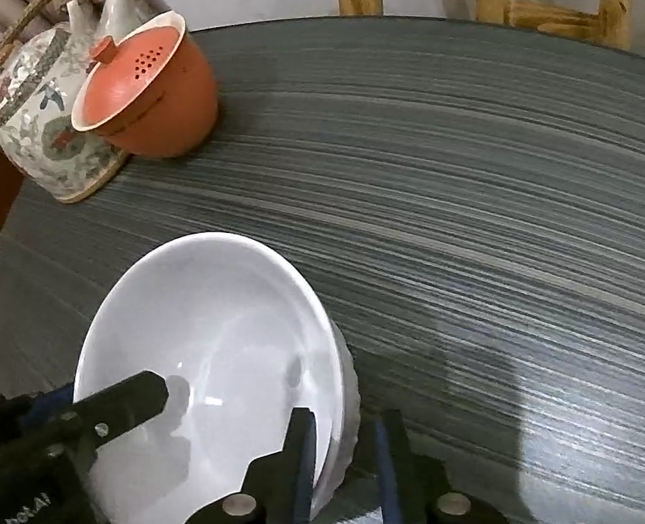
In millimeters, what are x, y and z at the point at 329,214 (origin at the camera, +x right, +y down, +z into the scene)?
(3, -22, 202)

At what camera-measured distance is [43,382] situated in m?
0.244

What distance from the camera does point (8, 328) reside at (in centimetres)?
28.6

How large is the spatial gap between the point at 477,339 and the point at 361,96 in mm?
143

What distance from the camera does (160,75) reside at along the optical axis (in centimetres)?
19.3

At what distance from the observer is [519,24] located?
0.966 feet

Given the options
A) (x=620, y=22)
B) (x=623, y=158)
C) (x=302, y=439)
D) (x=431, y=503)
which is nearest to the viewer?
(x=431, y=503)

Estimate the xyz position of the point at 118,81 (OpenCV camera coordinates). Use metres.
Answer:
(-0.111, -0.100, 0.201)

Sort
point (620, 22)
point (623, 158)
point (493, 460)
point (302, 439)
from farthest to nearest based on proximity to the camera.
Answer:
point (620, 22), point (623, 158), point (493, 460), point (302, 439)

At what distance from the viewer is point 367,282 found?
0.182 m

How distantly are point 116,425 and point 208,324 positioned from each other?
0.191 ft

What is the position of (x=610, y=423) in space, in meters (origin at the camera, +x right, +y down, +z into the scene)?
(0.106, 0.057, 0.124)

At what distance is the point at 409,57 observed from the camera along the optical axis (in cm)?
22.3

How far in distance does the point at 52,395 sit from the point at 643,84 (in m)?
0.318

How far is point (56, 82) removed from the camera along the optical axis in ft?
0.736

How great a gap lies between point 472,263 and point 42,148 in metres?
0.273

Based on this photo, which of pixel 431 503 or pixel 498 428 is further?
pixel 498 428

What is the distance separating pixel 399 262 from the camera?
180 mm

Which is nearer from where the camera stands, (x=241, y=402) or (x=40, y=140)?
(x=241, y=402)

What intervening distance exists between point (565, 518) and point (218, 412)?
0.484 feet

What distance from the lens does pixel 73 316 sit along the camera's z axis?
0.252m

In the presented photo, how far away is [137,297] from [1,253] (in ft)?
0.985
